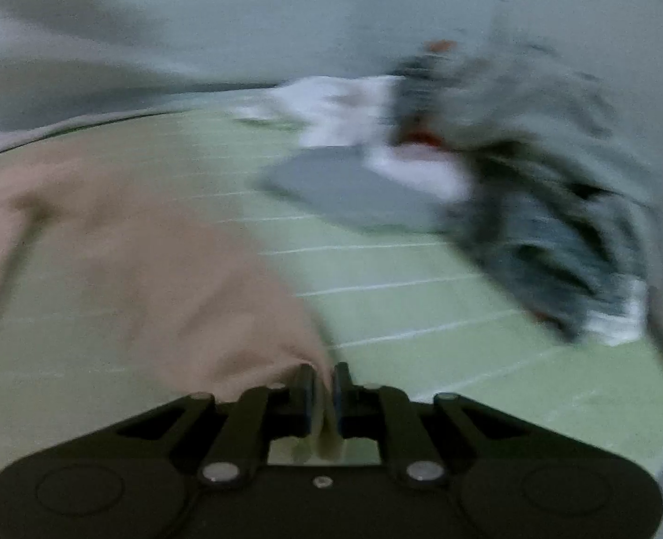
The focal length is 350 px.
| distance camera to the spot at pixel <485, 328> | 23.6 centimetres |
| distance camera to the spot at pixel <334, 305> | 23.0 centimetres |
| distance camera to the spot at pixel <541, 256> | 26.3 centimetres |
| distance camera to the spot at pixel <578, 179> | 22.3 centimetres |
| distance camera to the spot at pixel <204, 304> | 18.0 centimetres |
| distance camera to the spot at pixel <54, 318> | 17.4 centimetres |
